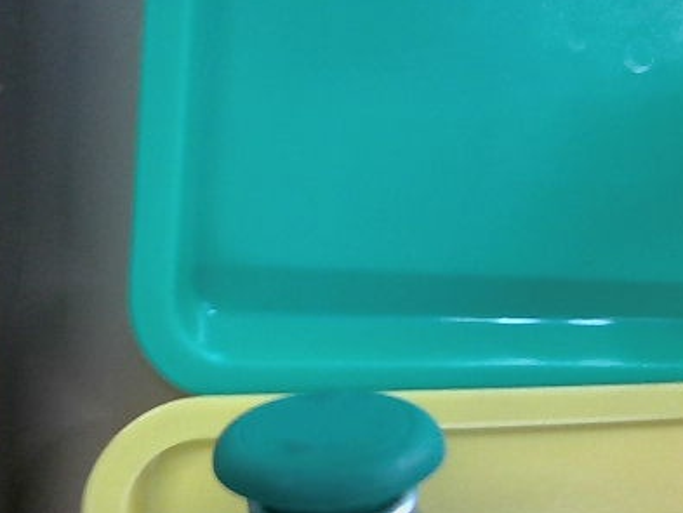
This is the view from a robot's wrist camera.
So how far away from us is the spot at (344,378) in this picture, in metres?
0.274 metres
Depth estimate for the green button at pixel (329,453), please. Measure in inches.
5.5 inches
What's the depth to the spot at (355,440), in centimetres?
14.5 centimetres
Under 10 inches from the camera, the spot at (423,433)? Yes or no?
Yes
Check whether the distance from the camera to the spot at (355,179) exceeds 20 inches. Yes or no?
No
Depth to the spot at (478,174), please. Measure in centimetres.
31.0 centimetres
